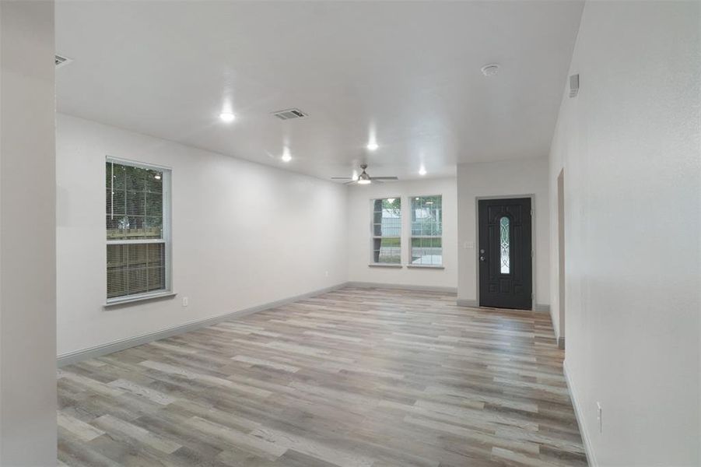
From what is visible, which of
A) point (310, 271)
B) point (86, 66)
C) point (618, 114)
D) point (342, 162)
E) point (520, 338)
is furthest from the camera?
point (310, 271)

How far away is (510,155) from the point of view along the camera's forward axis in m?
6.29

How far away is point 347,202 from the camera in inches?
392

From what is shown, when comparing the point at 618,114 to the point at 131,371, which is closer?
the point at 618,114

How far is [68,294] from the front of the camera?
4.05 m

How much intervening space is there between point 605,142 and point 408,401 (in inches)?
93.9

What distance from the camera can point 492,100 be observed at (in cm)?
367

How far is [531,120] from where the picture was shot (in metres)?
4.36

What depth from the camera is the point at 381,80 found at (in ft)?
10.4

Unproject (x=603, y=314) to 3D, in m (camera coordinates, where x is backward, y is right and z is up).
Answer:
(-1.83, 1.24, -0.40)

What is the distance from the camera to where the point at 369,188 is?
382 inches

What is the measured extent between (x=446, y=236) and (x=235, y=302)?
501 cm

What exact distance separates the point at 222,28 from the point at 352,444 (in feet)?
9.34

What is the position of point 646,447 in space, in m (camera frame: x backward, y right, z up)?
(-1.17, 0.93, -0.67)

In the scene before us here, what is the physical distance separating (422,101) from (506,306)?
15.1 ft

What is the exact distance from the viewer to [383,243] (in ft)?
31.8

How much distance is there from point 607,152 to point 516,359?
3071 millimetres

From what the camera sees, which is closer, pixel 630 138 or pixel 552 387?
pixel 630 138

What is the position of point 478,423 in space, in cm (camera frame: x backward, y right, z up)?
(-273, 94, -139)

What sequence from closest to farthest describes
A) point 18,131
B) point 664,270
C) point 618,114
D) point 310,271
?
point 664,270 < point 18,131 < point 618,114 < point 310,271

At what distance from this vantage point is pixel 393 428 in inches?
105

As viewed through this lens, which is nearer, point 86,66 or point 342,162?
point 86,66

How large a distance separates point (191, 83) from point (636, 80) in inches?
125
